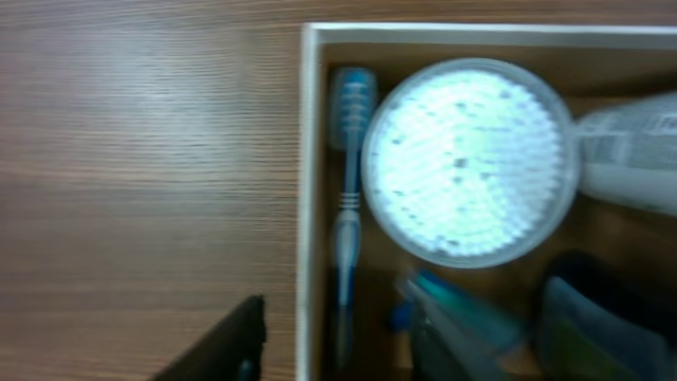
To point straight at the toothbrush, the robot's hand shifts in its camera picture up.
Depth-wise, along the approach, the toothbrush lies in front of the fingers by 8.4cm.
